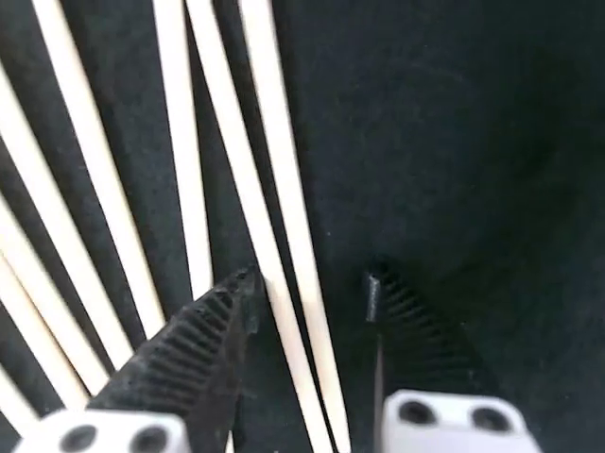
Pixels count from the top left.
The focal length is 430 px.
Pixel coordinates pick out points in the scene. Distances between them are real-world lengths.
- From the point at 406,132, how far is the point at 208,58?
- 5 centimetres
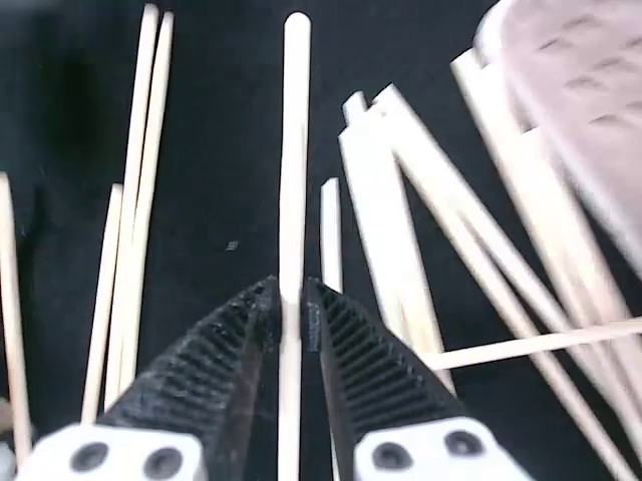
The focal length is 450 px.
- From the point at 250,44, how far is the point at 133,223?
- 9 centimetres
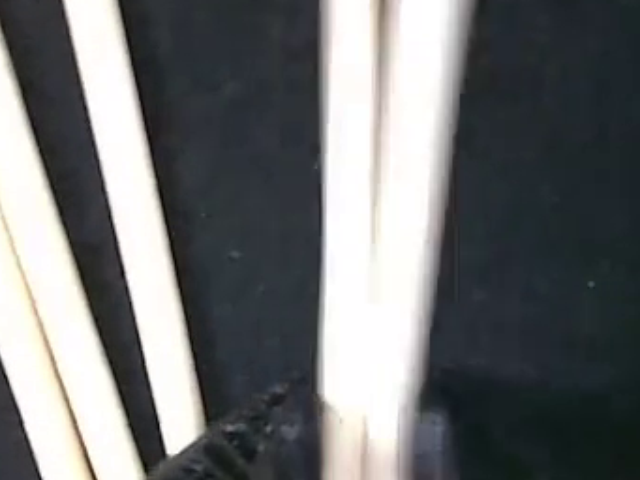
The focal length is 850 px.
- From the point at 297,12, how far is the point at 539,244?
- 4 centimetres
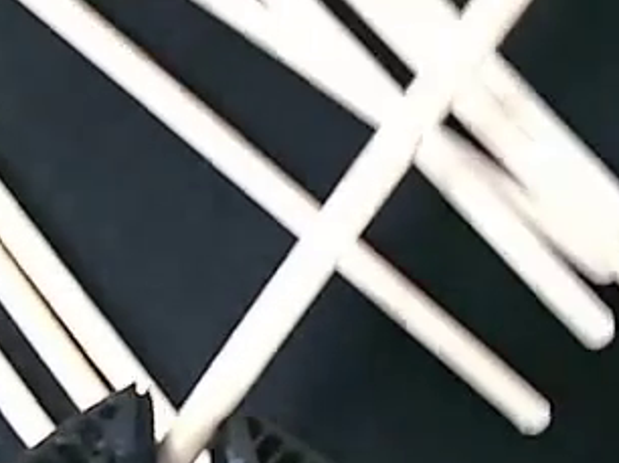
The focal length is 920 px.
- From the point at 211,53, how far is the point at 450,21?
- 4 centimetres
